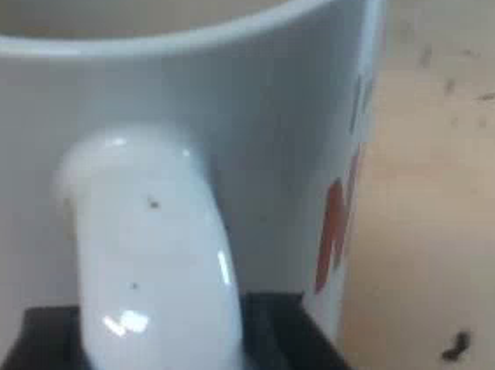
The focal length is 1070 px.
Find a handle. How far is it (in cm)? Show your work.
Position in the image: (158, 293)
Endpoints: (85, 346), (239, 322)
Span in pixels = √((239 − 85)² + (346 − 322)²) = 156 px
Real span ≈ 1.5 cm
Distance from the camera = focal length × real span ÷ span in pixels = 1070 × 1.5 ÷ 156 = 10.3 cm
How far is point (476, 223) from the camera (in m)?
0.365
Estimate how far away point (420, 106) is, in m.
0.398
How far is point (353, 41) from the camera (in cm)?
14.6
